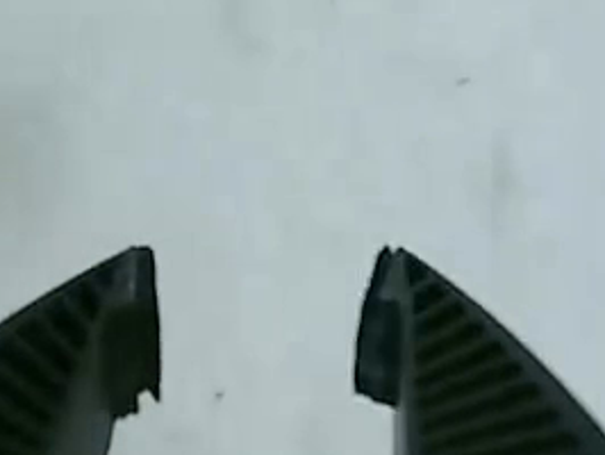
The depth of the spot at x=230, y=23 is 19.0 cm.
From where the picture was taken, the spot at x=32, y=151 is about 18.7 cm away.
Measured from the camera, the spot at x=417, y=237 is 20.1 cm away.
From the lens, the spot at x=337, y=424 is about 20.4 cm away.
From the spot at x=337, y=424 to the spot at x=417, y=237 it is 3.9 cm.
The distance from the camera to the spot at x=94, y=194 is 19.0 cm.
